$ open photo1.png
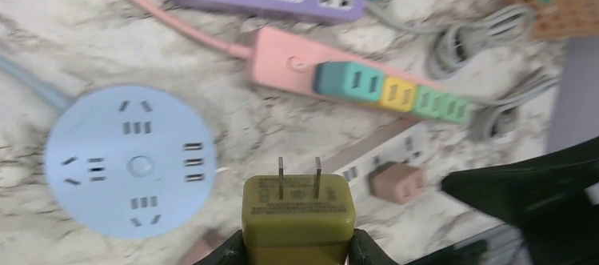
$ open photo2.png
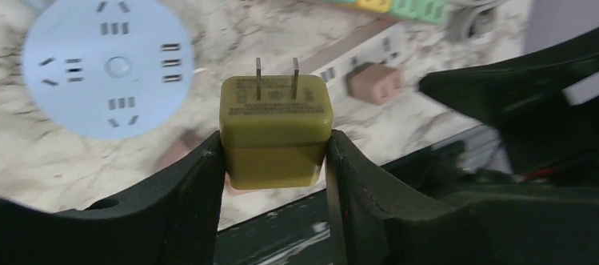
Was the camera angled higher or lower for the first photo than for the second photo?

higher

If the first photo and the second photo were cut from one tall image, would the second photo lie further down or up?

down

